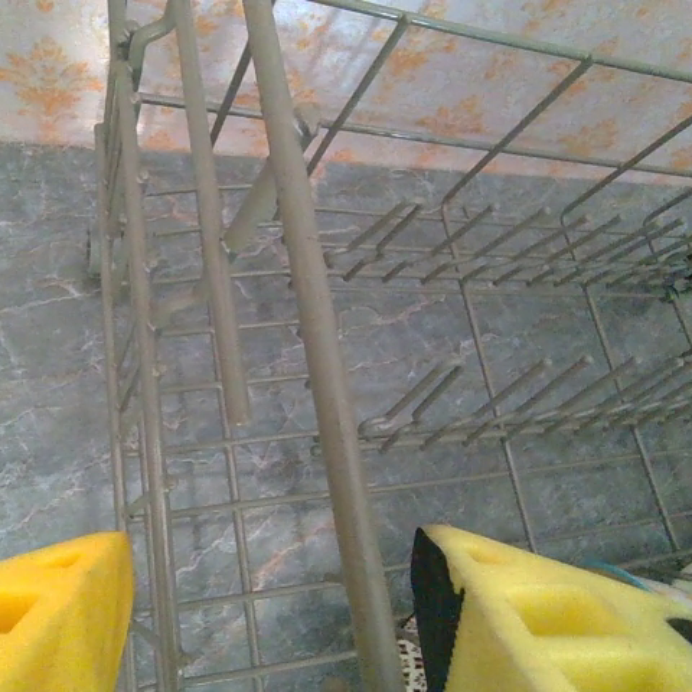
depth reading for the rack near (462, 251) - 430 millimetres
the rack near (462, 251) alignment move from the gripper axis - Right 144 millimetres, down 50 millimetres
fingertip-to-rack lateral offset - Right 144 millimetres
